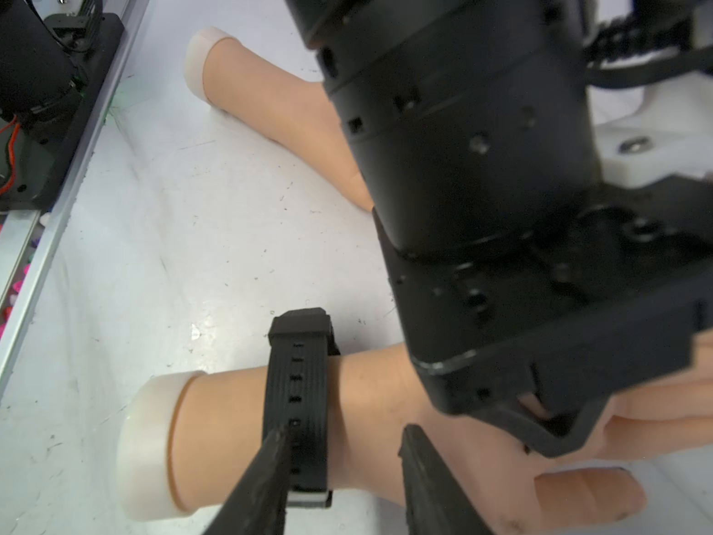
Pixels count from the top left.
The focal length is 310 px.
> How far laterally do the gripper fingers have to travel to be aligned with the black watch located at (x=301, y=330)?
left: 0.7 inches
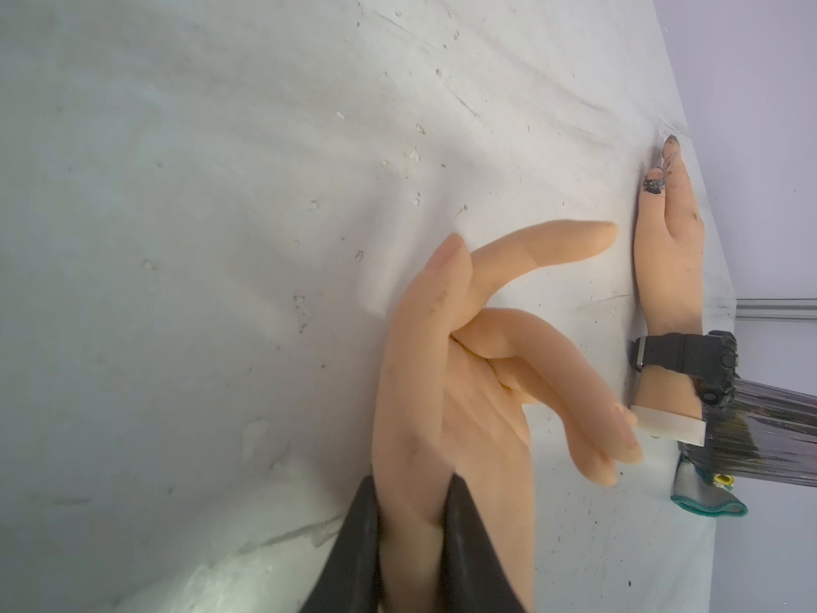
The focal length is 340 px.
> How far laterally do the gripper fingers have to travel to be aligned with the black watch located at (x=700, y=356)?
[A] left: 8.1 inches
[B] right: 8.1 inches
[B]
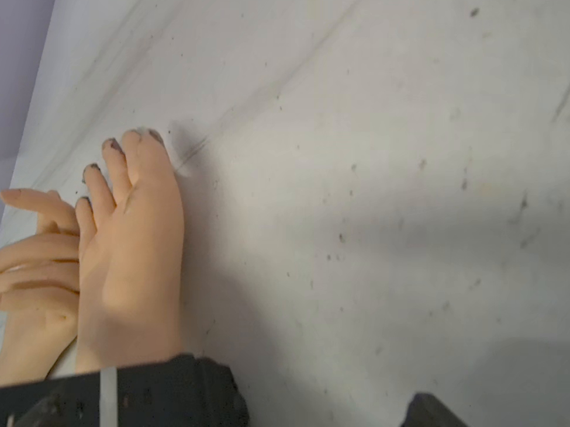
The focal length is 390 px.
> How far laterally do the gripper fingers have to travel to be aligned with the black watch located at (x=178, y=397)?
left: 0.7 inches
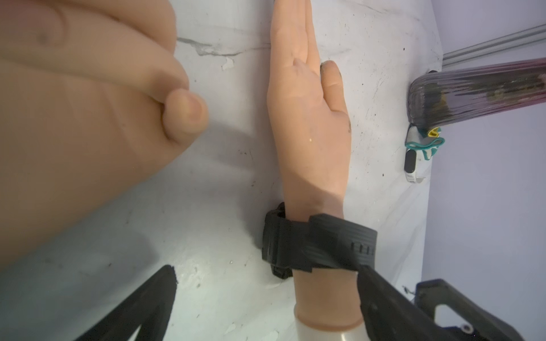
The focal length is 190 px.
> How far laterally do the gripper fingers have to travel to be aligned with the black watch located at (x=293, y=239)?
right: 0.6 inches
